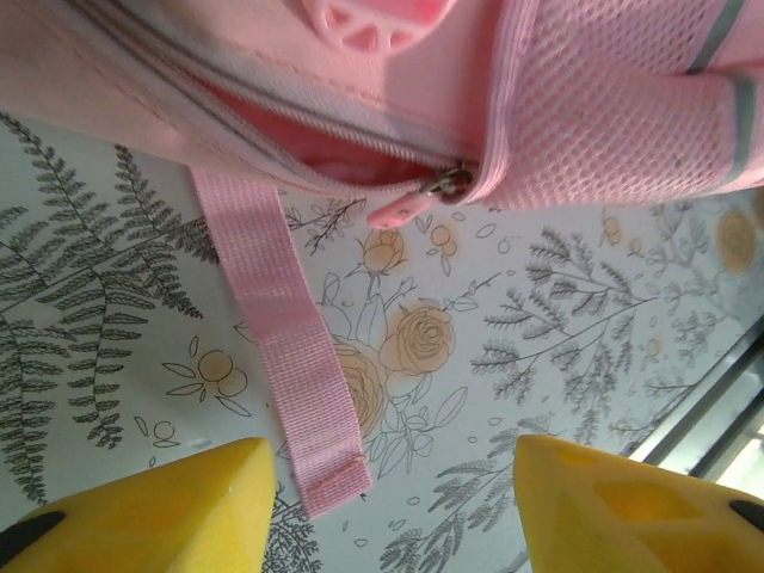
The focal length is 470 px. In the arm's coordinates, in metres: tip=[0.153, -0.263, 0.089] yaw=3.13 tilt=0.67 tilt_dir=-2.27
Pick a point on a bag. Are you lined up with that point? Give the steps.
Bag: pixel (516, 104)
Going straight down, the gripper lands at: (297, 396)
Error right in the picture ≈ 0.039 m
Error up in the picture ≈ 0.081 m
Picture right, in the arm's axes = (cos(yaw), sin(yaw)) = (cos(3.13), sin(3.13)) = (-1.000, 0.012)
Picture up, in the arm's axes = (-sin(yaw), cos(yaw)) = (-0.012, -1.000)
Move = error right × picture right + error up × picture up = 0.039 × (-1.000, 0.012) + 0.081 × (-0.012, -1.000) = (-0.040, -0.081) m
New position = tip + move = (0.153, -0.263) + (-0.040, -0.081) = (0.113, -0.344) m
Distance to move = √((-0.040)² + (-0.081)²) = 0.090 m
Lined up (within 0.02 m)? 0.090 ≥ 0.02, so no
